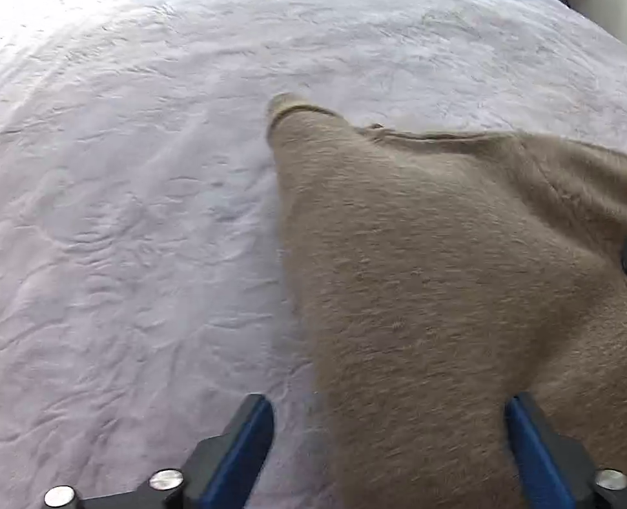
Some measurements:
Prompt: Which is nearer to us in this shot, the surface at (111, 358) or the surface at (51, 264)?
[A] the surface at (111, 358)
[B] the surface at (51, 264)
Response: A

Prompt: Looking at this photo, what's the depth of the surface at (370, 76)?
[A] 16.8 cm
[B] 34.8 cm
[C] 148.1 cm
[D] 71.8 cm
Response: B

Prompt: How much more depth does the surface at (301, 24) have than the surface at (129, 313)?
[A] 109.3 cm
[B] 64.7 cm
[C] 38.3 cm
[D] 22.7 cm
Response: D

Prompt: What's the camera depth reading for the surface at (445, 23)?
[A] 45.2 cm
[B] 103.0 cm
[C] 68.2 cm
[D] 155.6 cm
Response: A

